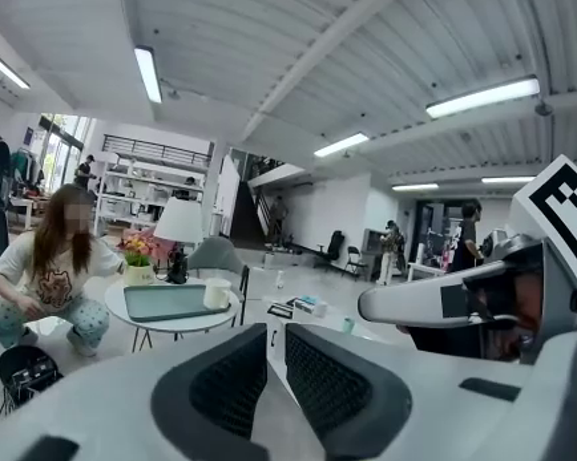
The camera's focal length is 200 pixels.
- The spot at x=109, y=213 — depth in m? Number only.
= 2.80
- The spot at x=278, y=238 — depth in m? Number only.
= 6.28
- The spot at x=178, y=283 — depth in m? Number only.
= 0.78
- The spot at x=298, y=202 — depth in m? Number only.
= 6.67
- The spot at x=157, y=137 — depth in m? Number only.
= 4.24
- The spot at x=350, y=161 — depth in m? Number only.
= 4.82
